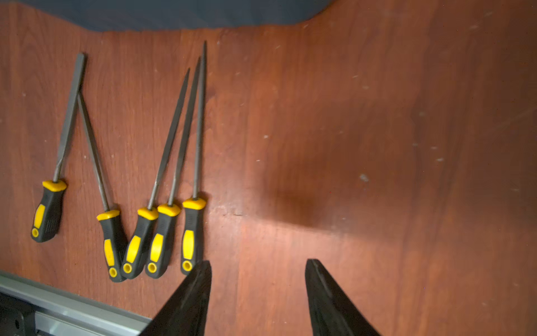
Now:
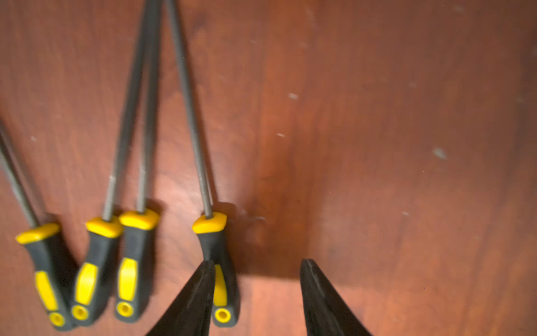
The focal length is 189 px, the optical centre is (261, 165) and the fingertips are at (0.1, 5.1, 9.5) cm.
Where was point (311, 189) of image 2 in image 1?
[278, 197]
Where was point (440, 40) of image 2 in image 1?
[353, 105]
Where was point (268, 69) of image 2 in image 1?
[251, 120]
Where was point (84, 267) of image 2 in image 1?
[134, 238]
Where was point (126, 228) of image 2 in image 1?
[160, 214]
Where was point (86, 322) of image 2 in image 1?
[129, 276]
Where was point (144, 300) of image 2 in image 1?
[164, 263]
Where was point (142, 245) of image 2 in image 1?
[168, 226]
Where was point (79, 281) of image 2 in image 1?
[129, 247]
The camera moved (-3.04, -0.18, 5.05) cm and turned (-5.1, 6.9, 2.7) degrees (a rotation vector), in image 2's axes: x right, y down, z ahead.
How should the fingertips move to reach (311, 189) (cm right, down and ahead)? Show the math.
Match in image 1: (278, 197)
Lens distortion: small
Without the rotation = (278, 197) rotated by (5.1, -6.9, -2.7) degrees = (256, 180)
Disparity in x = 256 - 311 = -55 px
Pixels from centre = 256 - 261 = -5 px
Depth = (focal length × move right - pixels from centre × move ahead) / disparity = (189 × (-3.04) - (-5) × 5.05) / (-55) = (-574.56 - (-25.25)) / (-55) = -549.31 / (-55) = 10.0 cm
Right of the camera = (x - centre x) × depth / focal length = (311 - 261) × 10.0 / 189 = 2.6 cm
Down from the camera = (y - centre y) × depth / focal length = (189 - 165) × 10.0 / 189 = 1.3 cm
Offset = (right, down, depth) - fingertips = (2.6, 1.3, 10.0) - (0.1, 5.1, 9.5) = (2.5, -3.8, 0.5) cm
If I closed now, would that point be between the fingertips? no
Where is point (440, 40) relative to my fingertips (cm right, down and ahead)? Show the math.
Match in image 1: (353, 105)
Lens distortion: small
Without the rotation = (353, 105) rotated by (5.1, -6.9, -2.7) degrees = (326, 86)
Disparity in x = 326 - 440 = -114 px
Pixels from centre = 326 - 261 = 65 px
Depth = (focal length × move right - pixels from centre × move ahead) / disparity = (189 × (-3.04) - 65 × 5.05) / (-114) = (-574.56 - 328.25) / (-114) = -902.81 / (-114) = 7.9 cm
Right of the camera ≈ 7.6 cm
Down from the camera ≈ -4.9 cm
Offset = (right, down, depth) - fingertips = (7.6, -4.9, 7.9) - (0.1, 5.1, 9.5) = (7.5, -10.0, -1.6) cm
If I closed now, would that point be between the fingertips? no
